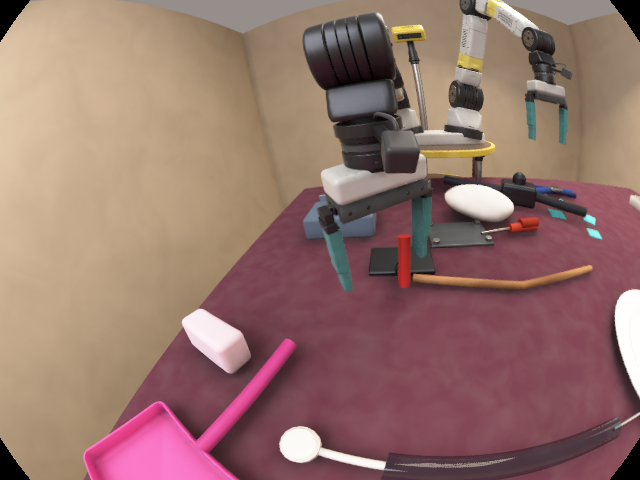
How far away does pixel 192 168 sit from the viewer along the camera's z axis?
139.4cm

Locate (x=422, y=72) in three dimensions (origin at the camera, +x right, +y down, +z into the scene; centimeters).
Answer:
(99.1, -161.9, 161.4)

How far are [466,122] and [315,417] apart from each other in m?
0.967

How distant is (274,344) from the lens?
32.4 cm

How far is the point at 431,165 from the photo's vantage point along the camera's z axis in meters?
2.084

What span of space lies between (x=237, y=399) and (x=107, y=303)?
1138mm

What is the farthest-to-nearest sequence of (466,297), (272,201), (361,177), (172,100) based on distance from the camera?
(272,201) > (172,100) > (466,297) > (361,177)

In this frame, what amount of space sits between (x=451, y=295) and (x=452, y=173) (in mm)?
2239

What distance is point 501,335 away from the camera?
23.4 centimetres

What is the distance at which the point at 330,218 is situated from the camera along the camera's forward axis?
23.1 cm

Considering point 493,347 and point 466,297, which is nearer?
point 493,347

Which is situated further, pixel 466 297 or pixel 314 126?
pixel 314 126

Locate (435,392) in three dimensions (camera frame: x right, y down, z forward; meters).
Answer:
(0.139, 0.183, 0.204)

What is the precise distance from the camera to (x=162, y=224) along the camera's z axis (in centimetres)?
116.4

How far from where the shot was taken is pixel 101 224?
2.506ft

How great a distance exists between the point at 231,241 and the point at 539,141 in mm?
3399

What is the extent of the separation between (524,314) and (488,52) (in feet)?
8.569

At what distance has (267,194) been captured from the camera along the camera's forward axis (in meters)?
2.417

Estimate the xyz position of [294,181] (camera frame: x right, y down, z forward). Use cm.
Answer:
(-29.8, -68.5, 258.3)

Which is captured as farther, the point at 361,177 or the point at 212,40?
the point at 212,40

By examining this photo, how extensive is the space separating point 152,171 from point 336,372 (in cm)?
144.1

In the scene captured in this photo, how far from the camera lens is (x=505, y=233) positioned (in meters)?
0.434

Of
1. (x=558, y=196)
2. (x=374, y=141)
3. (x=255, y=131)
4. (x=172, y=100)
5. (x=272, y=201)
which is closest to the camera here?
(x=374, y=141)
